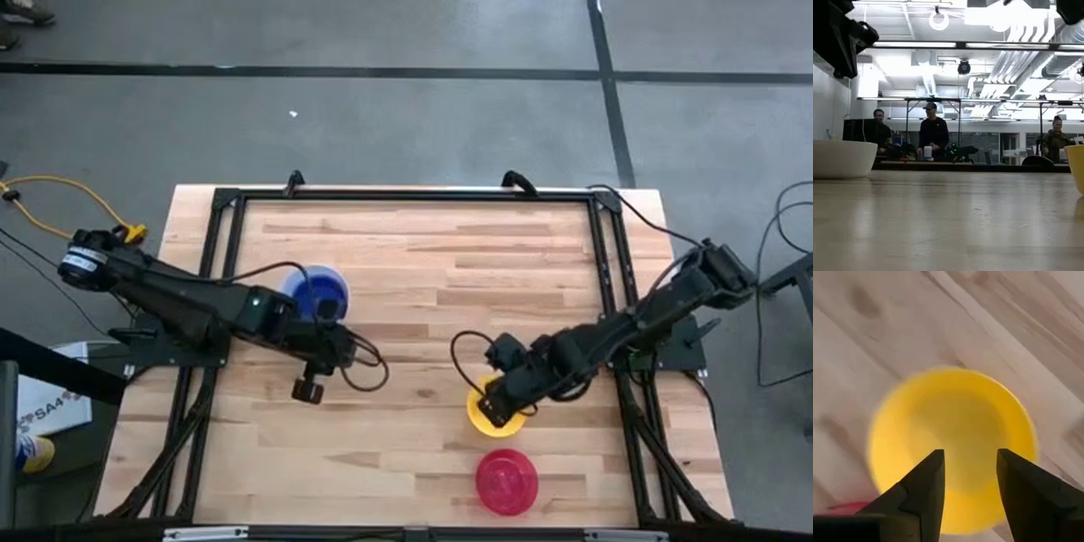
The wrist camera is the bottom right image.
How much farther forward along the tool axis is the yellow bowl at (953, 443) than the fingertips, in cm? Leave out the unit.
11.0
